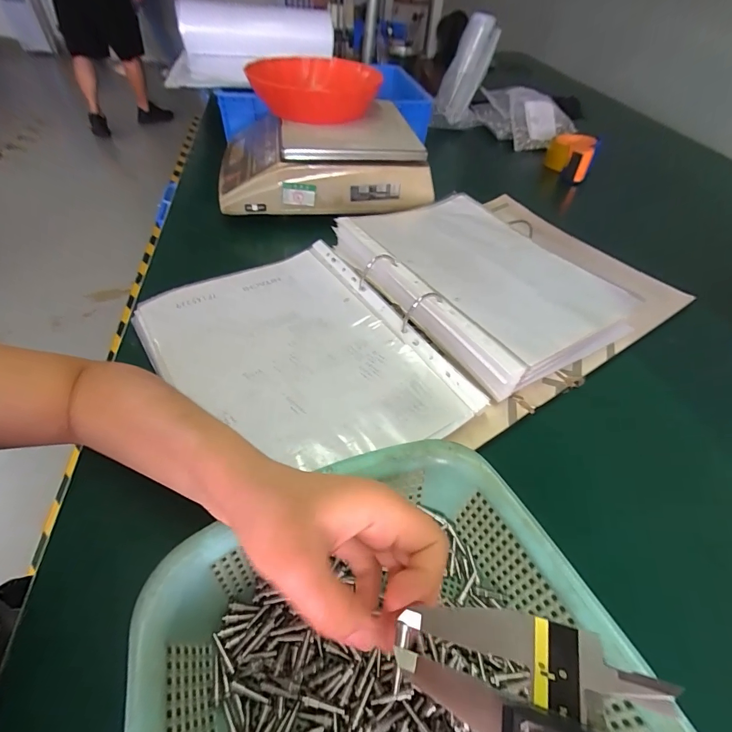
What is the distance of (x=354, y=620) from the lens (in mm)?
162

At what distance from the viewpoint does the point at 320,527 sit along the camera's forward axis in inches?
6.75

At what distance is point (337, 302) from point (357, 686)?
0.338m

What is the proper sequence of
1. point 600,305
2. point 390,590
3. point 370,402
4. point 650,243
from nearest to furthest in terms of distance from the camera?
point 390,590 → point 370,402 → point 600,305 → point 650,243

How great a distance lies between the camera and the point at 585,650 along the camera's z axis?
0.384ft

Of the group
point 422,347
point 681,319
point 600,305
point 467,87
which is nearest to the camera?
point 422,347

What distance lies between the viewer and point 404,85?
29.62 inches

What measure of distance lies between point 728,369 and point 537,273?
0.265m

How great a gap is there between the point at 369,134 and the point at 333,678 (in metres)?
0.616

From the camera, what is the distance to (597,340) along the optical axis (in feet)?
1.360

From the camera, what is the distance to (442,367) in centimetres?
37.3

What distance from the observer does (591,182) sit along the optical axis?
3.278ft

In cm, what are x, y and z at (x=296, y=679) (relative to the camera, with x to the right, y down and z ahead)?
(-3.9, 17.6, 21.3)

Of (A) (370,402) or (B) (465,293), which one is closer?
(A) (370,402)

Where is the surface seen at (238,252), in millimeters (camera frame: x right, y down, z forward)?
(-197, -176, 585)

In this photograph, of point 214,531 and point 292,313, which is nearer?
point 214,531

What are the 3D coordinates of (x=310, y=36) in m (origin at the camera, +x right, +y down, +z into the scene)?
(-0.104, -0.613, 0.705)

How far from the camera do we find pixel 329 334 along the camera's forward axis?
0.403 m

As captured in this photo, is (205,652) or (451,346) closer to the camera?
(205,652)

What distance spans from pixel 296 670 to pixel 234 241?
0.544 metres

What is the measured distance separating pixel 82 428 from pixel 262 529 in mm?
179

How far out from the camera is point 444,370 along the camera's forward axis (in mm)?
371

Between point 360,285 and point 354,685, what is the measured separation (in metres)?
0.352
